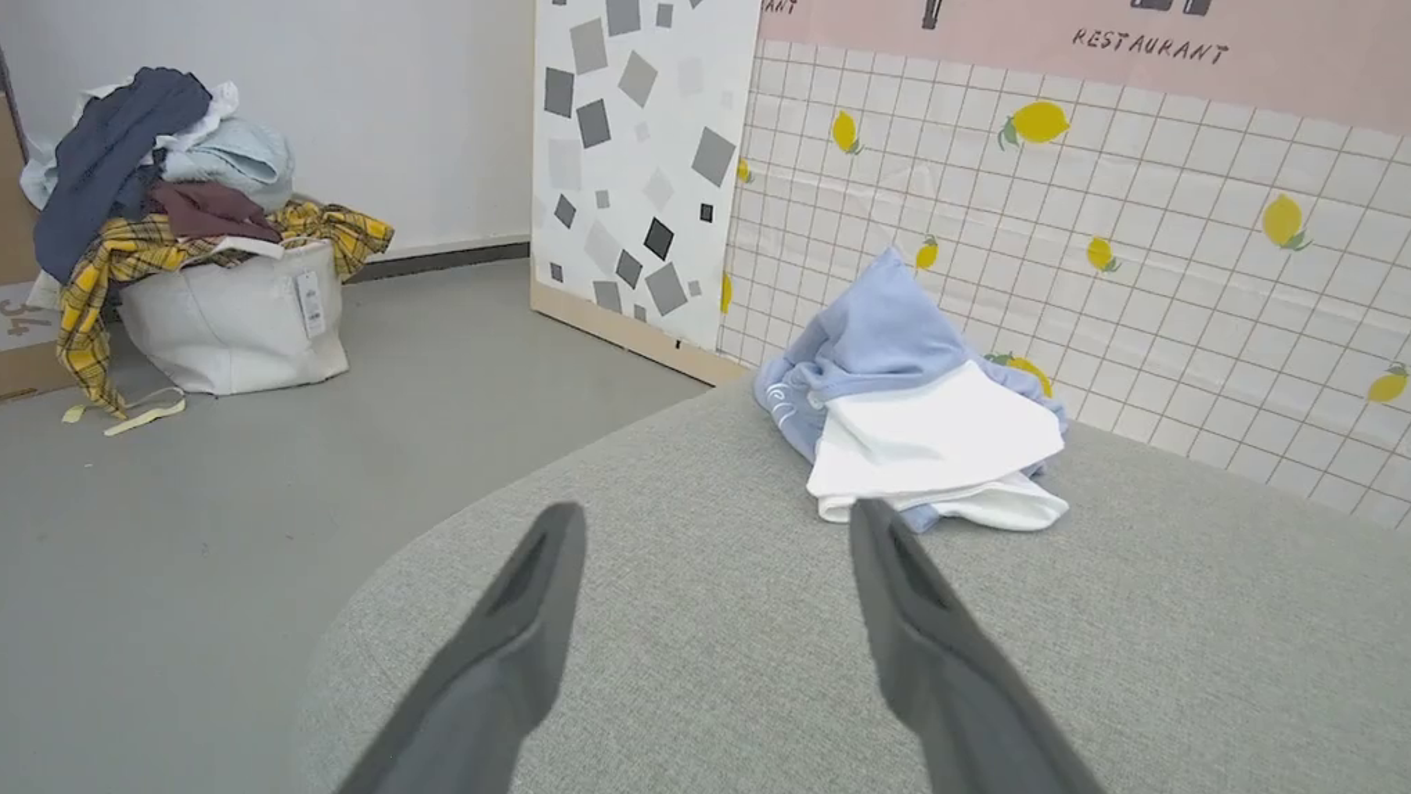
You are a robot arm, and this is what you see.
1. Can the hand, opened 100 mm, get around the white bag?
Nope
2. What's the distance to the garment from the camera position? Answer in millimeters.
361 mm
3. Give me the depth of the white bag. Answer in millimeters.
1087 mm
